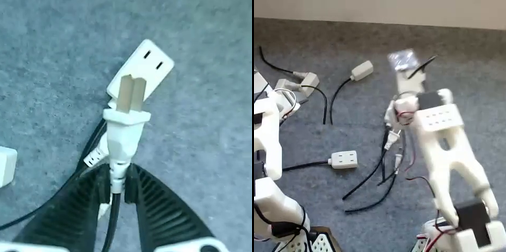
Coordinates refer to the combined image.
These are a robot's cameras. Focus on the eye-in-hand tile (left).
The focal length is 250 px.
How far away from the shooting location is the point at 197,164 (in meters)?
0.20

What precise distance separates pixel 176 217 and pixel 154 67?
0.367 feet

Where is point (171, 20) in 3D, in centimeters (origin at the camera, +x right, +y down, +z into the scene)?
(3.4, -8.0, 18.6)

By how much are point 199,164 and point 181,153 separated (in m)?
0.02

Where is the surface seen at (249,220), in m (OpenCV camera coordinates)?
(0.106, 0.081, 0.208)

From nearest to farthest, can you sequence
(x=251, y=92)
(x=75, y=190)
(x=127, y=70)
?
(x=75, y=190) → (x=127, y=70) → (x=251, y=92)

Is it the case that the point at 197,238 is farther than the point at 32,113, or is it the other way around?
the point at 32,113

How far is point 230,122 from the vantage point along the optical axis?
19.7 cm

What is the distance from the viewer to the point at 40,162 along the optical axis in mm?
207

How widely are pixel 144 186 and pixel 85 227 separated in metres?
0.03

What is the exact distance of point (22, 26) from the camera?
191mm

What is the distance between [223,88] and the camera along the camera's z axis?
193 mm

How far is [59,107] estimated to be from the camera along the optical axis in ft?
0.65

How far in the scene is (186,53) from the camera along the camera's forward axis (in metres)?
0.19

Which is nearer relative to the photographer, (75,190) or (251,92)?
(75,190)

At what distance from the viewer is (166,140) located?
0.20m

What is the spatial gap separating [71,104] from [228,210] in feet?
0.52

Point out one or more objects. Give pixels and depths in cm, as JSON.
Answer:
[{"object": "socket", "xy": [143, 68], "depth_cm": 17.2}]
